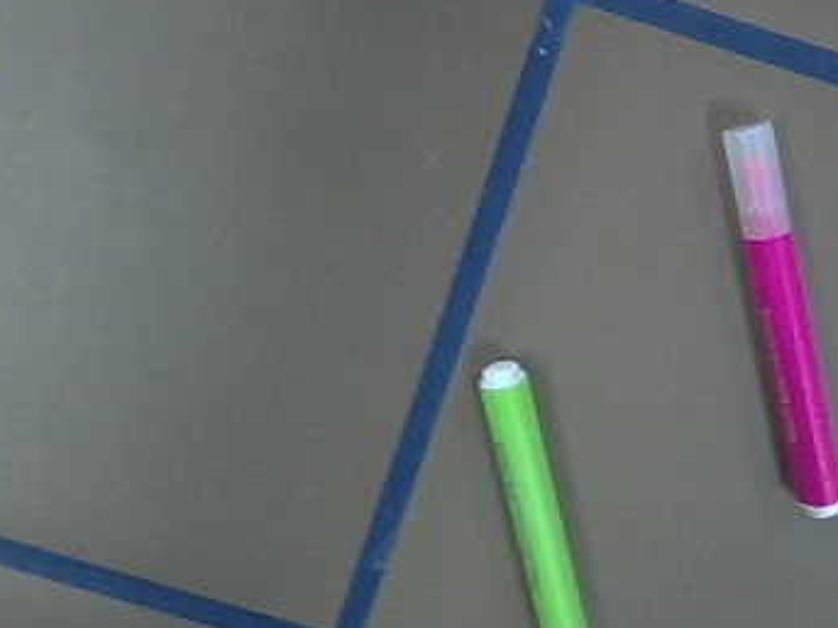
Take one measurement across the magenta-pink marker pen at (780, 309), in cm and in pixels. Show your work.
True span ≈ 12.9 cm
Edges: (743, 125), (823, 516)
Span in pixels = √((823 - 743)² + (516 - 125)²) = 399 px
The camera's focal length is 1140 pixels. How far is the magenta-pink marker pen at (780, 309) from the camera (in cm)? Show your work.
Depth = focal length × true span / span in pixels = 1140 × 12.9 / 399 = 36.9 cm
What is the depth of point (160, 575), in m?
0.388
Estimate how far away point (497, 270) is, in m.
0.368
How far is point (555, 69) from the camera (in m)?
0.356
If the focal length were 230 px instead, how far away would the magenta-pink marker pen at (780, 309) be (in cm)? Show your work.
Depth = focal length × true span / span in pixels = 230 × 12.9 / 399 = 7.4 cm
